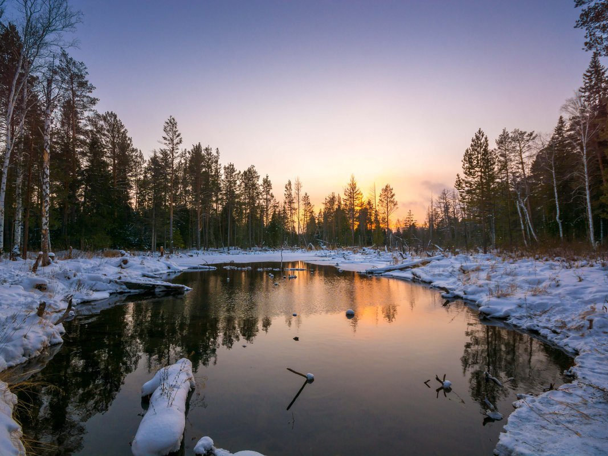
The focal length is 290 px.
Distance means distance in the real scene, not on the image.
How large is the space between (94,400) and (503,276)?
16008 mm

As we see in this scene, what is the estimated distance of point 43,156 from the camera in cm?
1773

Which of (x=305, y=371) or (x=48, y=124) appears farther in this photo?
(x=48, y=124)

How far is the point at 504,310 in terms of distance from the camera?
1026 cm

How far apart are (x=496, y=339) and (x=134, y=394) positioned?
9007 mm

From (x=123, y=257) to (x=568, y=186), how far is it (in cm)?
3956

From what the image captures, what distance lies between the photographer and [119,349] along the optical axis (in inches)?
293

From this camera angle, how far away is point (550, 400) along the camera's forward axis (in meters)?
4.58

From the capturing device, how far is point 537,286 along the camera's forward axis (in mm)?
11267

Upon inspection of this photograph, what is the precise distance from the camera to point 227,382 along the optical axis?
5.76 m

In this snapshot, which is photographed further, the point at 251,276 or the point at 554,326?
the point at 251,276

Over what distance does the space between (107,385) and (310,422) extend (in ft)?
13.3

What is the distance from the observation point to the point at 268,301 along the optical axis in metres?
13.0

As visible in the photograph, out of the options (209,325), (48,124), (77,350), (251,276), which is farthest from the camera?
(251,276)

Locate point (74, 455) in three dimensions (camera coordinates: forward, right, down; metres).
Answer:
(3.72, -2.93, 2.90)

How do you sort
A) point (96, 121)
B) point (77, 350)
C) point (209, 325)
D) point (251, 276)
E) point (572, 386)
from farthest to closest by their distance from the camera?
point (96, 121) > point (251, 276) > point (209, 325) > point (77, 350) > point (572, 386)

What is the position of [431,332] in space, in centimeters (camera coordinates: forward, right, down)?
(887, 393, 321)

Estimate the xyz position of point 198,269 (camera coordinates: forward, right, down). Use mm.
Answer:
(27012, -9832, 3891)

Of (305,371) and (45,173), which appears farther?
(45,173)

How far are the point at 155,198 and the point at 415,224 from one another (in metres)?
60.3

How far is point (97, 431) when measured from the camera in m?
4.22

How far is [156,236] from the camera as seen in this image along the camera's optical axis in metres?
37.3

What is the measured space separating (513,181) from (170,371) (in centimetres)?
3730
